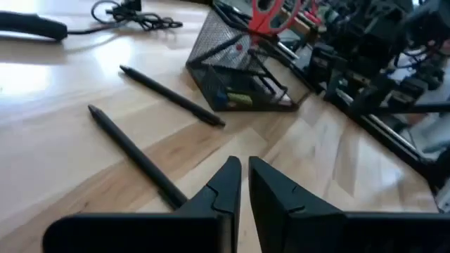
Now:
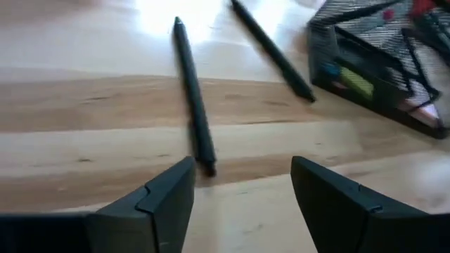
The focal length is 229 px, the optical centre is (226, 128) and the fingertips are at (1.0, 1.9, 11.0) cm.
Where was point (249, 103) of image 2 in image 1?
[188, 149]
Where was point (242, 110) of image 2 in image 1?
[186, 158]
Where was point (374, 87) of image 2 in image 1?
[251, 96]
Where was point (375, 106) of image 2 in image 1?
[257, 107]
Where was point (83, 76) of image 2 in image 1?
[50, 201]
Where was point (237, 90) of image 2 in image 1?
[174, 144]
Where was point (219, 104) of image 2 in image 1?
[168, 162]
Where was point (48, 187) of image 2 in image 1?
out of view
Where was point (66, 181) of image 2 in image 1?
out of view
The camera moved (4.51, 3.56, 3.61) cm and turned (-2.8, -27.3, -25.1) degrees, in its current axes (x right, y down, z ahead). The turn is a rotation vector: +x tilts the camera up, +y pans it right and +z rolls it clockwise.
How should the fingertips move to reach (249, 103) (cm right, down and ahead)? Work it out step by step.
In image 1: (188, 149)
Lens distortion: small
With the camera's turn undone = (188, 149) rotated by (2.8, 27.3, 25.1) degrees = (293, 144)
Shift in x = 293 − 249 = 44 px
Pixels from centre = 293 − 226 = 67 px
Depth = (focal length × move right − pixels from centre × move ahead) / shift = (229 × 4.51 − 67 × 3.61) / 44 = (1032.79 − 241.87) / 44 = 790.92 / 44 = 18.0 cm
Right of the camera = (x − centre x) × depth / focal length = (249 − 226) × 18.0 / 229 = 1.8 cm
Down from the camera = (y − centre y) × depth / focal length = (103 − 128) × 18.0 / 229 = -2.0 cm
From the fingertips = (right, down, depth) − fingertips = (1.8, -2.0, 18.0) − (1.0, 1.9, 11.0) = (0.8, -3.9, 7.0) cm
Between the fingers? no
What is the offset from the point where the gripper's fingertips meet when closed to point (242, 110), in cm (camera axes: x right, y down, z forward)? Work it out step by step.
In image 1: (186, 158)
Lens distortion: small
With the camera's turn undone = (186, 158) rotated by (2.8, 27.3, 25.1) degrees = (287, 151)
Shift in x = 287 − 242 = 45 px
Pixels from centre = 287 − 226 = 61 px
Depth = (focal length × move right − pixels from centre × move ahead) / shift = (229 × 4.51 − 61 × 3.61) / 45 = (1032.79 − 220.21) / 45 = 812.58 / 45 = 18.1 cm
Right of the camera = (x − centre x) × depth / focal length = (242 − 226) × 18.1 / 229 = 1.3 cm
Down from the camera = (y − centre y) × depth / focal length = (110 − 128) × 18.1 / 229 = -1.4 cm
From the fingertips = (right, down, depth) − fingertips = (1.3, -1.4, 18.1) − (1.0, 1.9, 11.0) = (0.3, -3.3, 7.1) cm
Between the fingers? no
